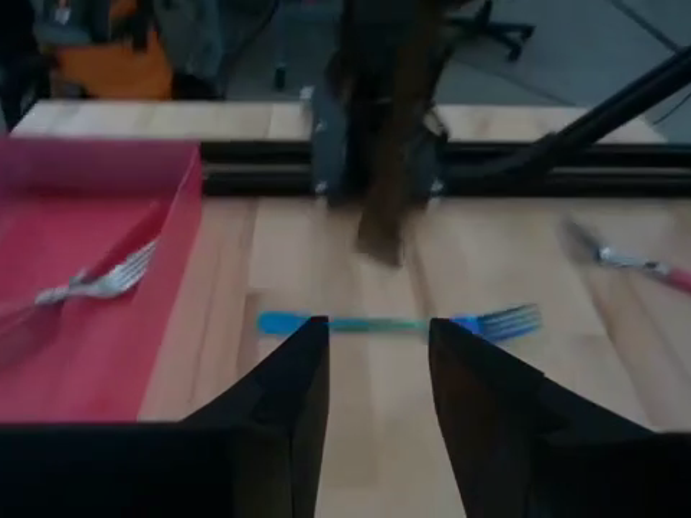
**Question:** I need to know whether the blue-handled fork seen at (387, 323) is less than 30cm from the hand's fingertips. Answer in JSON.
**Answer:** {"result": true}

